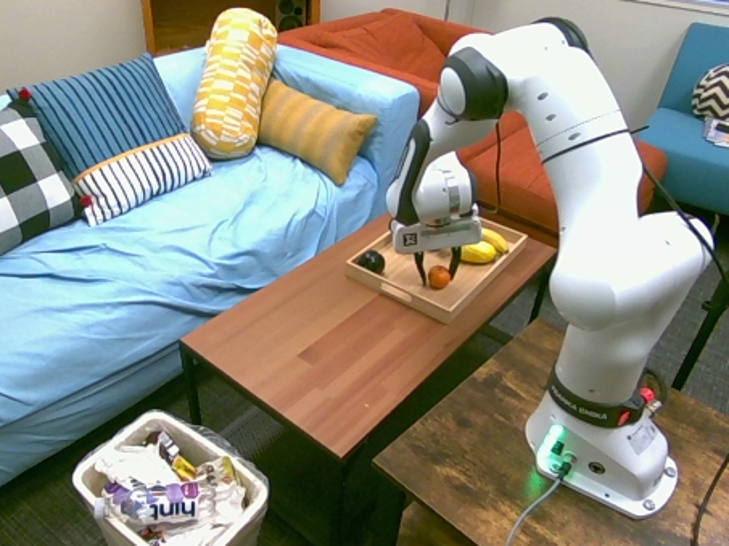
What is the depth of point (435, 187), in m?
1.236
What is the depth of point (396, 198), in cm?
124.9
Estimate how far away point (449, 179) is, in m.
1.245
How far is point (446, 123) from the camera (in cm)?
108.6
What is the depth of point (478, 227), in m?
1.403
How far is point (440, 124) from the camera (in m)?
1.096
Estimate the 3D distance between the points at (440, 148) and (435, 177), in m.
0.145
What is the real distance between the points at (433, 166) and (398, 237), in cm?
29.7
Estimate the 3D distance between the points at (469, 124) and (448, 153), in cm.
7.1
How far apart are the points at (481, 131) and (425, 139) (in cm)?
9.7
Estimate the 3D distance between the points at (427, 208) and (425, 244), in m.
0.208
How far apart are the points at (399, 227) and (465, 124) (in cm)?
37.8
